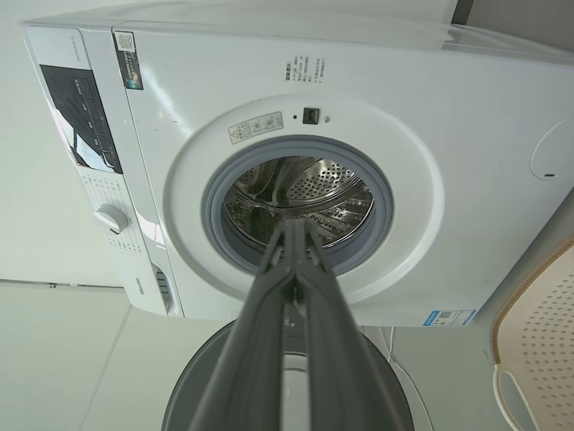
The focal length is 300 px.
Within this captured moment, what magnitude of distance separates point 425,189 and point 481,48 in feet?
0.69

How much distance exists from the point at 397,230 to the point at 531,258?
29.3cm

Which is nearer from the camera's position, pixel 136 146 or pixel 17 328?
pixel 136 146

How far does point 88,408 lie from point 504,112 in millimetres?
1534

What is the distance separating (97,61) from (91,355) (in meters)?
1.36

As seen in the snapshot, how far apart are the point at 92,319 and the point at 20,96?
1004mm

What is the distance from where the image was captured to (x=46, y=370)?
4.006ft

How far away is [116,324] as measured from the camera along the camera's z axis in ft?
4.51

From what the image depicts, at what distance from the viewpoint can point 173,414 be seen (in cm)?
54.8

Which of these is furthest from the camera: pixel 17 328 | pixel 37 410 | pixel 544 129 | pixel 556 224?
pixel 17 328

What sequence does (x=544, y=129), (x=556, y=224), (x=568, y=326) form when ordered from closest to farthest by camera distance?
(x=544, y=129) < (x=568, y=326) < (x=556, y=224)

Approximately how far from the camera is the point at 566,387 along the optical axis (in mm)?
441

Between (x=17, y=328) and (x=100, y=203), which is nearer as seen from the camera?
(x=100, y=203)

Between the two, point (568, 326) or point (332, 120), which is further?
point (568, 326)

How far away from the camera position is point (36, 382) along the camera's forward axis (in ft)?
3.88

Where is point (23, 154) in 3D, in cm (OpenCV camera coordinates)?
(-93.2, -21.7, 102.6)

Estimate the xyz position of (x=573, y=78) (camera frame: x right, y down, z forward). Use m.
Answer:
(0.372, -0.179, 0.363)

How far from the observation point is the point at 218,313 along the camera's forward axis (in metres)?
0.69

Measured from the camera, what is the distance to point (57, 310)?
56.34 inches

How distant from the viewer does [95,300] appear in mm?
1467

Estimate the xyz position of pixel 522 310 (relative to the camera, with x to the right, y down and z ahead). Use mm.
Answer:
(377, 153, 462)

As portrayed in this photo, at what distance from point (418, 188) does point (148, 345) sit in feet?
4.26

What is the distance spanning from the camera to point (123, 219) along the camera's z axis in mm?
521
